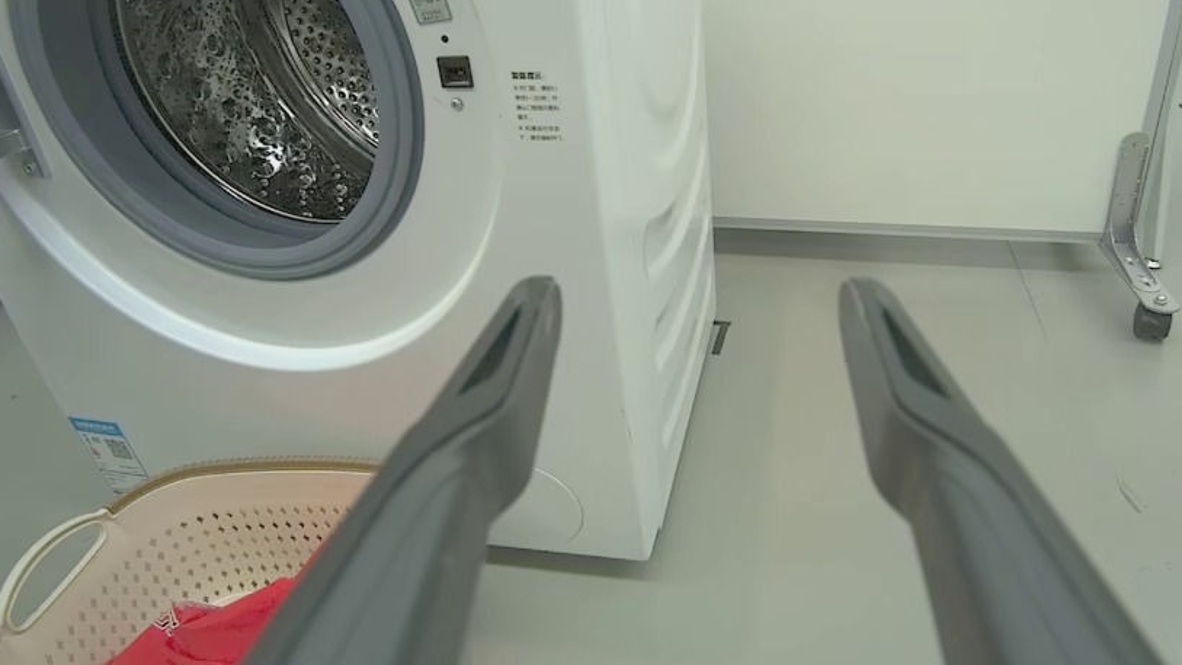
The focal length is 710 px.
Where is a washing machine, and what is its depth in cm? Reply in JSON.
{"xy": [223, 54], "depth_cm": 61.0}
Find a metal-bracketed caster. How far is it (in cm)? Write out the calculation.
Pixel: (1120, 246)
Opposite edges: (1119, 154), (1149, 339)
Apparent size = sqrt((1149 - 1119)^2 + (339 - 154)^2) = 187 px
Real size: about 26.6 cm
Distance = focal length * real size / apparent size = 710 * 26.6 / 187 = 101.0 cm
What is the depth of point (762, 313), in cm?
107.2
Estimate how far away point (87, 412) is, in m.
0.695
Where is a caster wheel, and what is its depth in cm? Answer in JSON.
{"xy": [1146, 323], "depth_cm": 92.4}
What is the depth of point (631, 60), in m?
0.538
